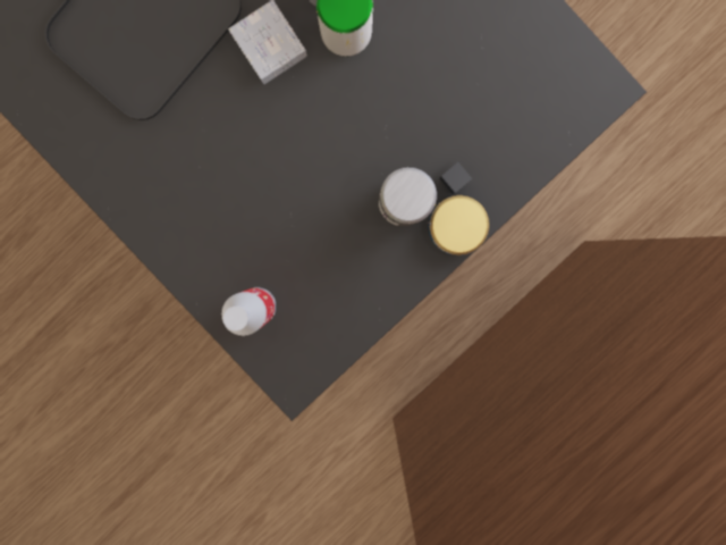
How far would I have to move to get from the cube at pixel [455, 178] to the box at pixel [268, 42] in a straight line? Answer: Estimated: 13.1 inches.
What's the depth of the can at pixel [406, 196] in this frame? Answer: About 34.4 inches.
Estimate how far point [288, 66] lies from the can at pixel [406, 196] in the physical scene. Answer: About 11.0 inches, straight-line.
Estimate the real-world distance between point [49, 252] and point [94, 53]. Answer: That's roughly 41.9 inches.
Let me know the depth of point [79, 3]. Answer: Point [79, 3] sits about 38.2 inches away.
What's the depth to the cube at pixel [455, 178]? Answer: Somewhere near 37.5 inches.
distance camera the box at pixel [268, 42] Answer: The camera is 37.2 inches from the box at pixel [268, 42].
